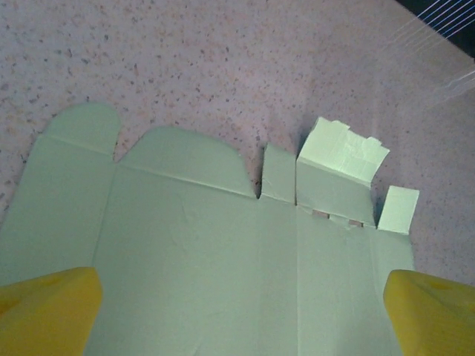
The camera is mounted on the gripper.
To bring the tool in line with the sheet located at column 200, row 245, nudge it left.
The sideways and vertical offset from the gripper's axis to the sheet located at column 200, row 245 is 1.0 inches to the left and 1.9 inches down.
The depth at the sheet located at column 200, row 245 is 7.2 inches.
